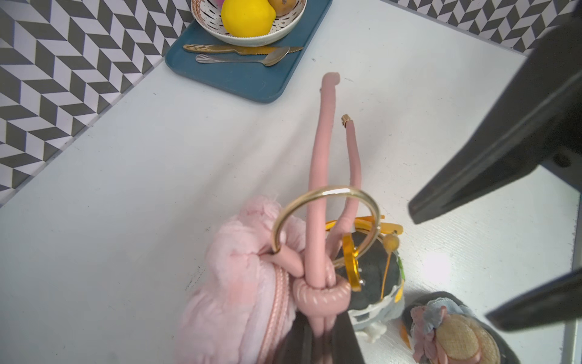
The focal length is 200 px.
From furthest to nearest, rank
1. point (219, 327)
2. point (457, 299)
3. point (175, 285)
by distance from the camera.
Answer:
point (175, 285), point (457, 299), point (219, 327)

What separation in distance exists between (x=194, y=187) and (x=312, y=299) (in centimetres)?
27.2

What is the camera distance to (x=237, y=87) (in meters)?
0.343

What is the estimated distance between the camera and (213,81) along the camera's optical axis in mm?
349

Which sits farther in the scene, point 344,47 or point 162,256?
point 344,47

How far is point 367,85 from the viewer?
1.134ft

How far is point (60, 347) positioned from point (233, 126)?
0.320m

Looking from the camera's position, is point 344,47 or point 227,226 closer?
point 227,226

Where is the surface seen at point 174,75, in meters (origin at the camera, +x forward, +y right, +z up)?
(0.364, -0.227, 0.190)

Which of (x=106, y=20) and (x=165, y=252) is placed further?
(x=106, y=20)

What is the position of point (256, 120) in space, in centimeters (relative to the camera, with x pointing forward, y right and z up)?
(32.3, -6.9, 10.0)

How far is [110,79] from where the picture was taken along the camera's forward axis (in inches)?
13.36

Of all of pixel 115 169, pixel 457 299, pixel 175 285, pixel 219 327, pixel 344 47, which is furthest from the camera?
pixel 344 47

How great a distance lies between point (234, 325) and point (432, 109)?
387 millimetres

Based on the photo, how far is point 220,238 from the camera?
75 millimetres

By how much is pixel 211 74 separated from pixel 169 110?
0.091 meters

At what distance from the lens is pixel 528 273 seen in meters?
0.243

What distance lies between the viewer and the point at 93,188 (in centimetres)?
29.3

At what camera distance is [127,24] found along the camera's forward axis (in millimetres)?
327

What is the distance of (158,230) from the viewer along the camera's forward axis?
269mm

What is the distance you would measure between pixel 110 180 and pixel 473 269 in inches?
19.64

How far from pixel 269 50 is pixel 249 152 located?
19.2 centimetres

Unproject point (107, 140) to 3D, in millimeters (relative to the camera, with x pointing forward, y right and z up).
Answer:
(321, -305, 71)
